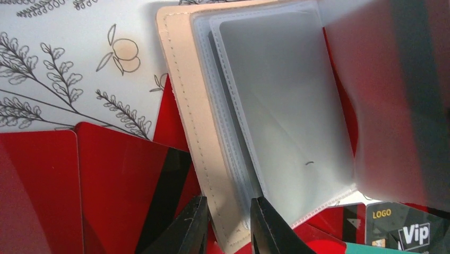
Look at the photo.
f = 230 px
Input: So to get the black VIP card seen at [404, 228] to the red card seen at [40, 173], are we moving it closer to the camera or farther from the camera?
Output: closer
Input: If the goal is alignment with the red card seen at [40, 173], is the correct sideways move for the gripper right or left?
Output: left
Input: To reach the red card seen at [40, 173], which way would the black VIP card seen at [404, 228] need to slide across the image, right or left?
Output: left
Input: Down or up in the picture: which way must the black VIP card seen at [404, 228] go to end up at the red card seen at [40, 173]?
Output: up
